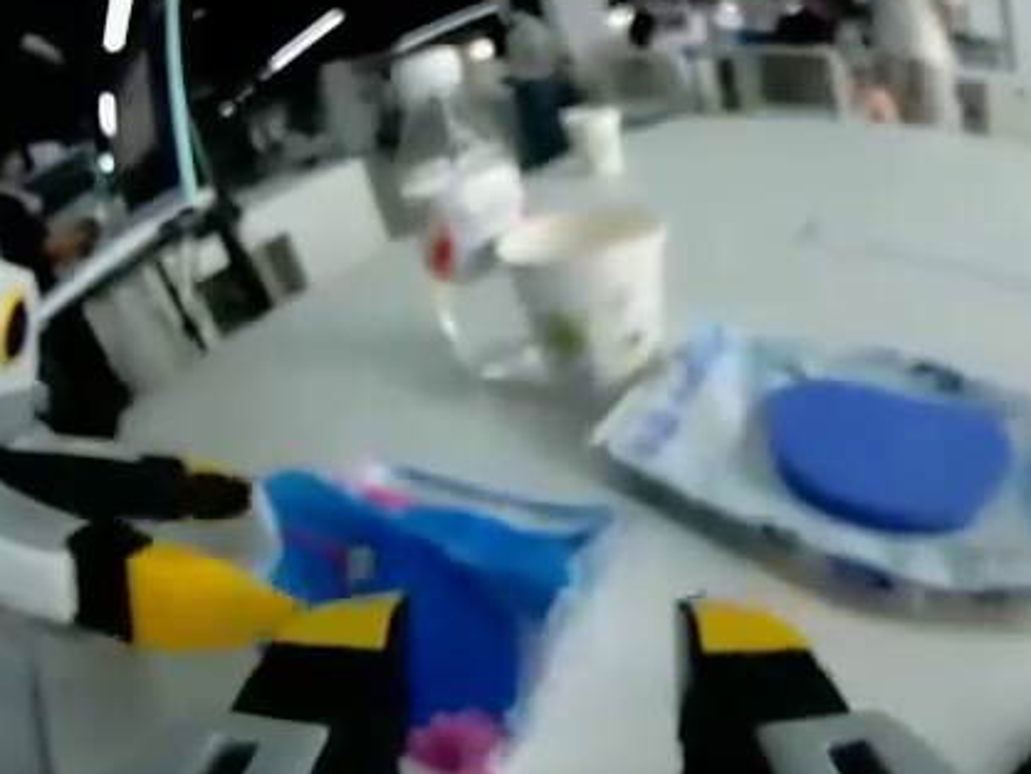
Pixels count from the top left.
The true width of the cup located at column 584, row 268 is 58mm.
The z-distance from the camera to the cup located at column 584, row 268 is 201mm.
